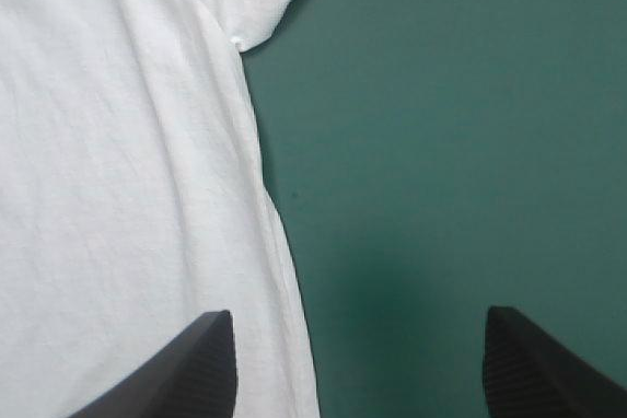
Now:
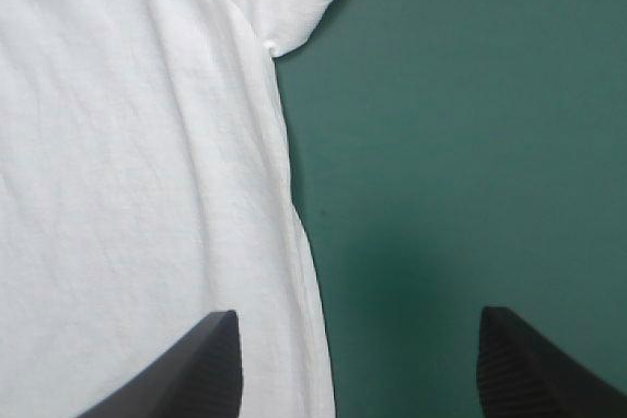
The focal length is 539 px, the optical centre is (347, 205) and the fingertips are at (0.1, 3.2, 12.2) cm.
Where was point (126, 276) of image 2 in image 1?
[107, 265]
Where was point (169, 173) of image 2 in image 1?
[144, 164]
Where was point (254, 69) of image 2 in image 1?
[222, 62]
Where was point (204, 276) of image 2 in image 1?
[183, 261]
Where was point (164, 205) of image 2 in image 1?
[142, 194]
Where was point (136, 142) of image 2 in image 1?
[112, 137]
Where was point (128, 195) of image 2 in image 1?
[106, 187]
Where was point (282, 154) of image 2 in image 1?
[252, 138]
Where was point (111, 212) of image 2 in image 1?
[90, 205]
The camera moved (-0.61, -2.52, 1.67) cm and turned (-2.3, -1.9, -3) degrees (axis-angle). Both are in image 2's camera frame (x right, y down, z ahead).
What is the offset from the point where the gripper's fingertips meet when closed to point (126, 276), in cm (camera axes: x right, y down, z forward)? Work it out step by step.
In image 1: (107, 265)
Lens distortion: small
Without the rotation = (107, 265) rotated by (2.3, 1.9, 3) degrees = (127, 231)
Parallax in y = 231 - 276 = -45 px
Pixels from centre = 231 - 205 = 26 px
Depth = (focal length × move down - pixels from centre × move ahead) / parallax = (539 × (-2.52) - 26 × 1.67) / (-45) = (-1358.28 - 43.42) / (-45) = -1401.7 / (-45) = 31.1 cm
Right of the camera = (x - centre x) × depth / focal length = (126 - 347) × 31.1 / 539 = -12.8 cm
Down from the camera = (y - centre y) × depth / focal length = (276 - 205) × 31.1 / 539 = 4.1 cm
Offset = (right, down, depth) - fingertips = (-12.8, 4.1, 31.1) - (0.1, 3.2, 12.2) = (-12.9, 0.9, 18.9) cm
If I closed now, would that point be between the fingertips? no
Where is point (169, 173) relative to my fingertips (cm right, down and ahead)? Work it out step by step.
In image 1: (144, 164)
Lens distortion: small
Without the rotation = (144, 164) rotated by (2.3, 1.9, 3) degrees = (166, 133)
Parallax in y = 133 - 173 = -40 px
Pixels from centre = 133 - 205 = -72 px
Depth = (focal length × move down - pixels from centre × move ahead) / parallax = (539 × (-2.52) - (-72) × 1.67) / (-40) = (-1358.28 - (-120.24)) / (-40) = -1238.04 / (-40) = 31.0 cm
Right of the camera = (x - centre x) × depth / focal length = (169 - 347) × 31.0 / 539 = -10.2 cm
Down from the camera = (y - centre y) × depth / focal length = (173 - 205) × 31.0 / 539 = -1.8 cm
Offset = (right, down, depth) - fingertips = (-10.2, -1.8, 31.0) - (0.1, 3.2, 12.2) = (-10.3, -5.0, 18.8) cm
If I closed now, would that point be between the fingertips? no
